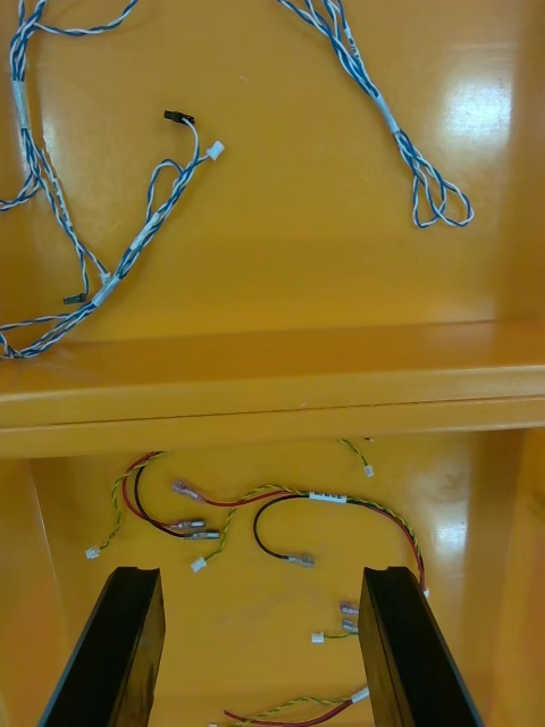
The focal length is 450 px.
Question: Tell me the distance from the camera to the raised orange wall seen at (x=274, y=392). Use centimetres.
Answer: 19.1 cm

Question: Tell me the distance from the camera to the spot at (x=211, y=272). Use centimetres.
Answer: 23.6 cm

Question: Tell me the distance from the camera to the spot at (x=467, y=393). Use centimetres.
Answer: 19.4 cm

Question: Tell me the distance from the camera to the spot at (x=68, y=381). Use centimetres.
Answer: 19.8 cm

